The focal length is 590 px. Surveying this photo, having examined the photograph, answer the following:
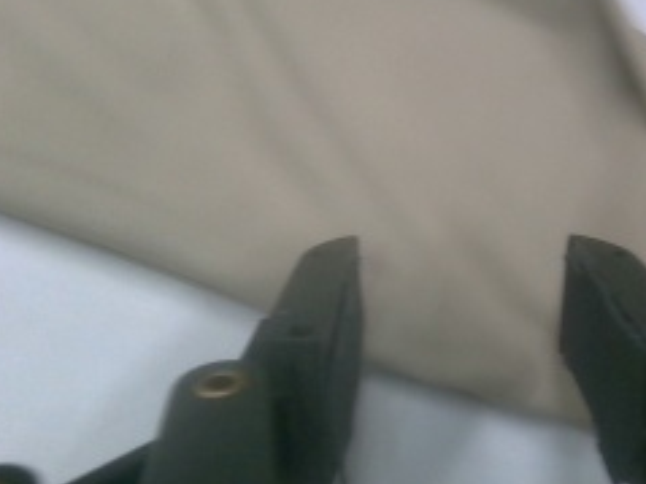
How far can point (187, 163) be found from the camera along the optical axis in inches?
5.26

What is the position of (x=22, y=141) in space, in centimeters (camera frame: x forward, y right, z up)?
(12.9, -6.0, 2.0)

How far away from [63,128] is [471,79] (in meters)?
0.105

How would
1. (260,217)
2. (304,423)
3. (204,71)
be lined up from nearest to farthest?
(304,423) → (260,217) → (204,71)

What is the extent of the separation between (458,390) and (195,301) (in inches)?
2.00

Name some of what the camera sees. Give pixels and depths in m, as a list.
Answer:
- cloth (239, 101): 0.150 m

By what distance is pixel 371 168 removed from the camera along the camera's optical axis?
14.0cm

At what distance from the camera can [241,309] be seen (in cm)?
11.2

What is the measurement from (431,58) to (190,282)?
9.8 centimetres

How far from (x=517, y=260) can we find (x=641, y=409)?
0.062 meters

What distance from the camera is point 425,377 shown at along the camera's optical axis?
4.21 inches

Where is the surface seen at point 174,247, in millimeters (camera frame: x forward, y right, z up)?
(118, -28, -1)

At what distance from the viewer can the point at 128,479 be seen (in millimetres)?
65

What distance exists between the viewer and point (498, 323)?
0.374 ft

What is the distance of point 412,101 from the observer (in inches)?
6.28

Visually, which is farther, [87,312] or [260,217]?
[260,217]

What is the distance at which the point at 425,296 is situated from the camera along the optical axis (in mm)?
118

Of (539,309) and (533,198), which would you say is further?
(533,198)
